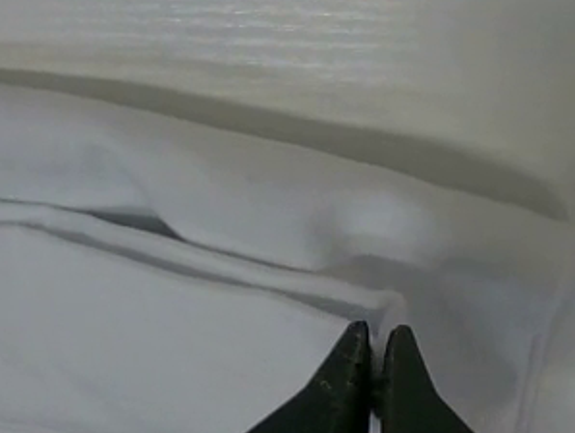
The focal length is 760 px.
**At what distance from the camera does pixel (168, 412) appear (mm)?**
223

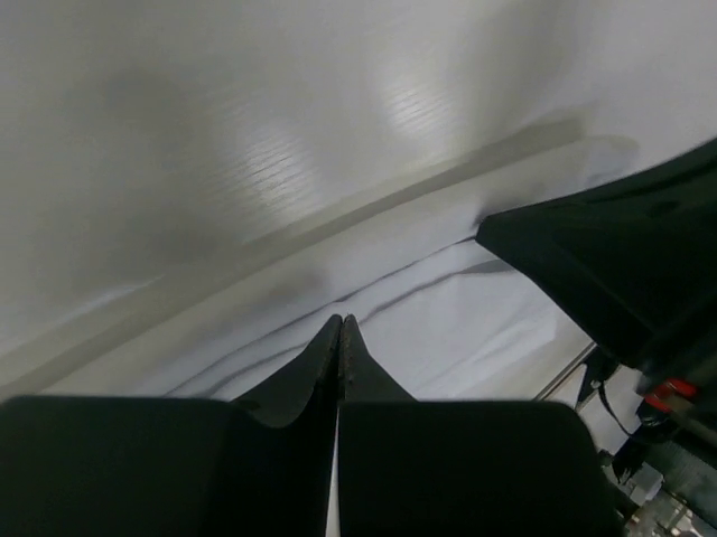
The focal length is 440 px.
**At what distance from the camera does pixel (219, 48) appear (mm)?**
120

